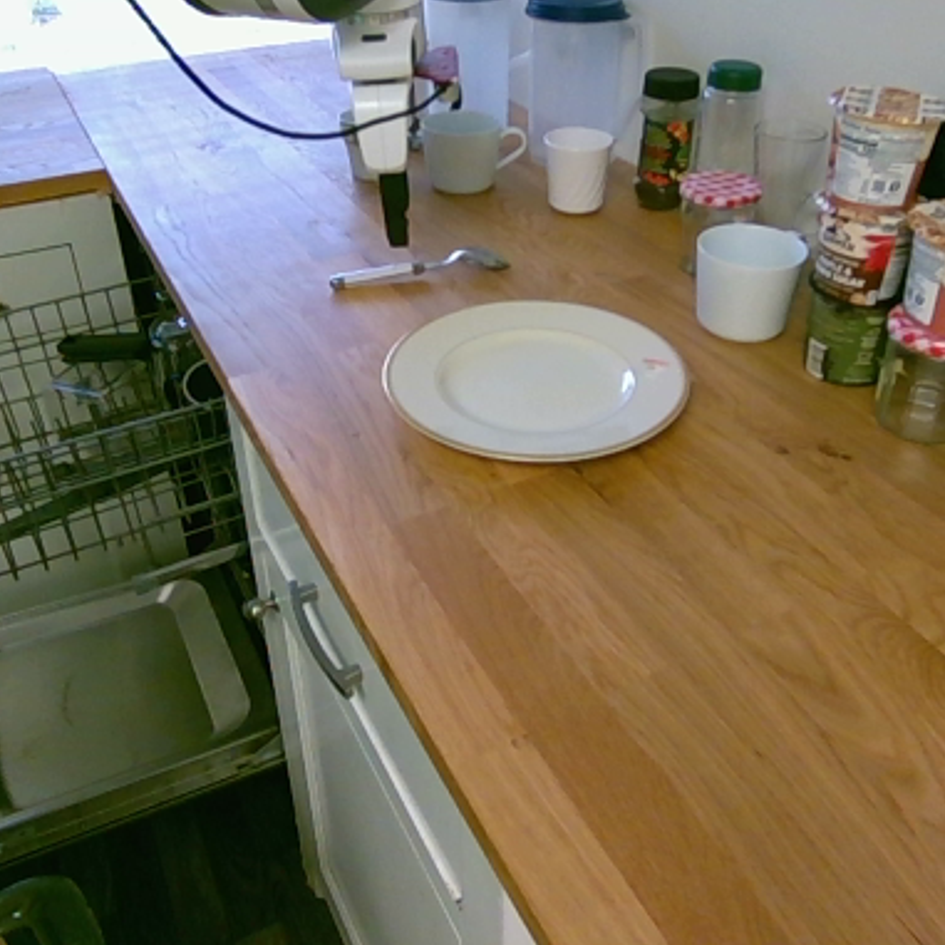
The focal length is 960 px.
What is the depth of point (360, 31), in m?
0.835
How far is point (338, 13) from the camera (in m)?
0.763
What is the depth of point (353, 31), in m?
0.837
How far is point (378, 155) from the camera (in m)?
0.841
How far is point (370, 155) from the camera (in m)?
0.841
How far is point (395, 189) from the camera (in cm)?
90.4
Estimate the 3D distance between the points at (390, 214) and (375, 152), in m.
0.093
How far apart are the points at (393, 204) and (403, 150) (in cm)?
8.4
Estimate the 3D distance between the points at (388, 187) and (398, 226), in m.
0.046
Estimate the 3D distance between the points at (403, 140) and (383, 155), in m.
0.022
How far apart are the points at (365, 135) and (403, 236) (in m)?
0.133
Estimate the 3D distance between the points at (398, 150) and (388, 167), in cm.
1.9
